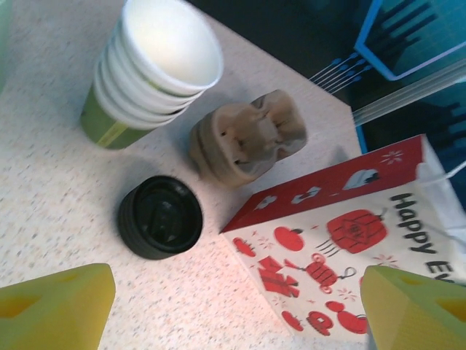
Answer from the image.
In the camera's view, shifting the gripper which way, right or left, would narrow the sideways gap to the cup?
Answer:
left
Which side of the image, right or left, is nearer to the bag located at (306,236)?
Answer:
right
